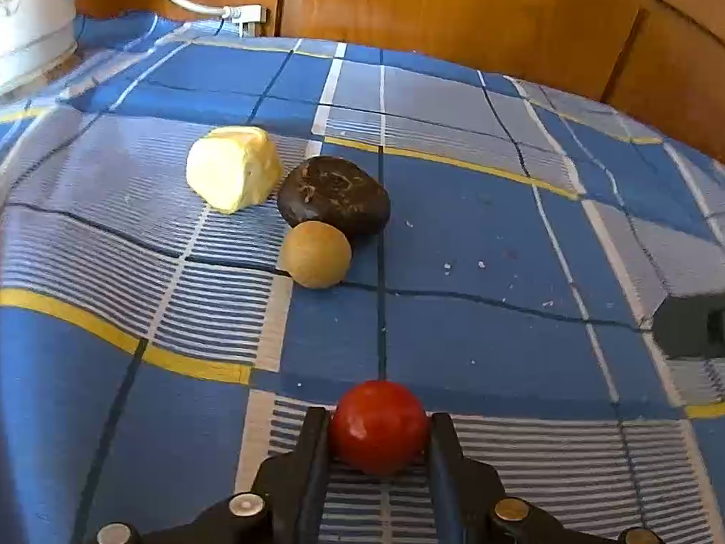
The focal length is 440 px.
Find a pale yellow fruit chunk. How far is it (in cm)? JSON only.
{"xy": [232, 167], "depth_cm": 16.5}
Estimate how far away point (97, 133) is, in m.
0.194
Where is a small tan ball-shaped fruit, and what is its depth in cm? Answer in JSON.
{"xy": [317, 255], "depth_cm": 15.0}
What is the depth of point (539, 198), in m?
0.242
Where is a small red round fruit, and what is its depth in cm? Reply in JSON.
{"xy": [378, 434], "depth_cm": 10.5}
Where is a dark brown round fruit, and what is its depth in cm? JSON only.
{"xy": [334, 196], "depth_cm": 16.5}
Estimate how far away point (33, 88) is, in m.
0.232
